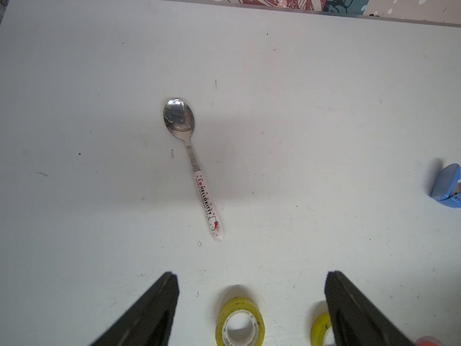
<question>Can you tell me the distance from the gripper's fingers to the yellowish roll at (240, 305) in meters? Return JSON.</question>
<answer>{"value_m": 0.133}</answer>
